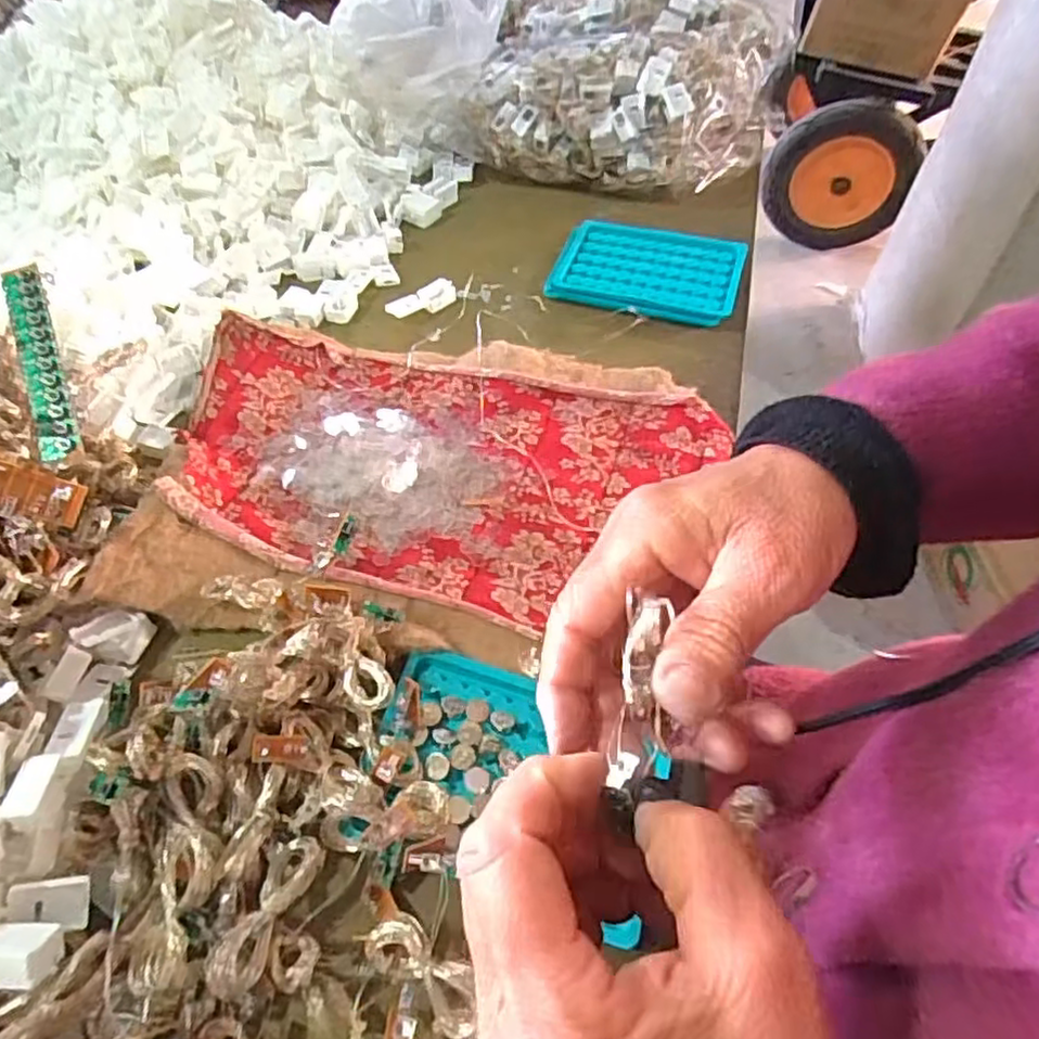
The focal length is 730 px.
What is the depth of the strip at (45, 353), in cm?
40.6
